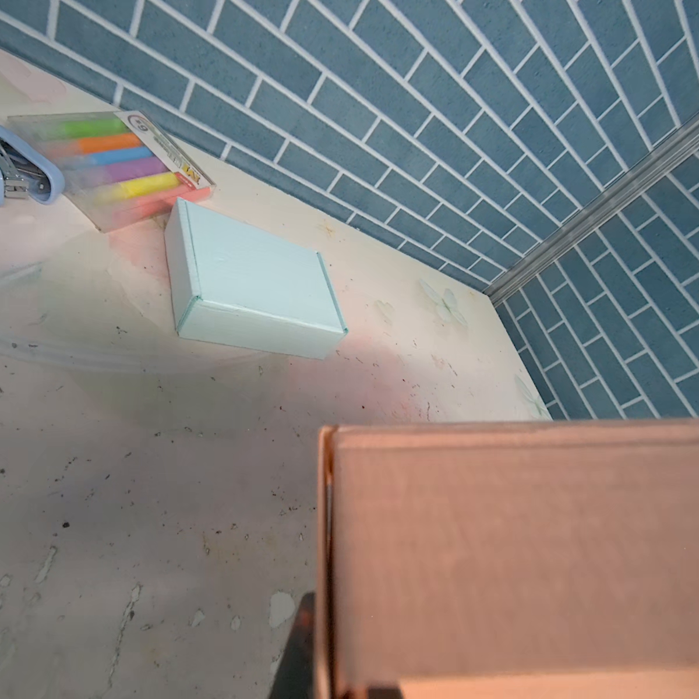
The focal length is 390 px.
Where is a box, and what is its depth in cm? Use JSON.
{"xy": [253, 297], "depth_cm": 32.3}
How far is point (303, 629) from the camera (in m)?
0.079
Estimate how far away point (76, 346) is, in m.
0.261
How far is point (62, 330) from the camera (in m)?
0.260
